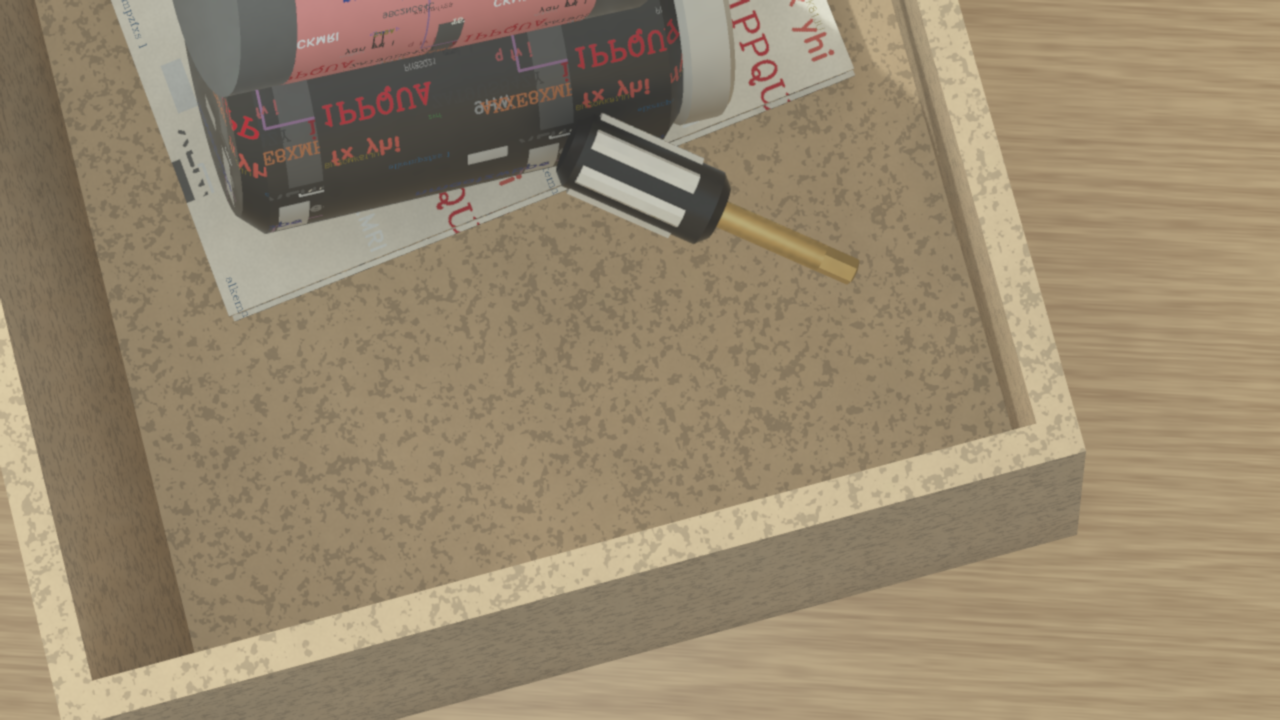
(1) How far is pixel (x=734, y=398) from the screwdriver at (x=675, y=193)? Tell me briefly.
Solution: Roughly 0.09 meters in a straight line.
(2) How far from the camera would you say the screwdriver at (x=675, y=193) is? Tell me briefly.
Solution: 1.18 meters or so.
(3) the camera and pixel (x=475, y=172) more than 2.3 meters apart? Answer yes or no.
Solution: no
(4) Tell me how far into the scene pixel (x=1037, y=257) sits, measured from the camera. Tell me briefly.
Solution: The depth is 1.25 meters.
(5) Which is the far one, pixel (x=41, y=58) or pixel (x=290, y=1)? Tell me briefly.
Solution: pixel (x=41, y=58)
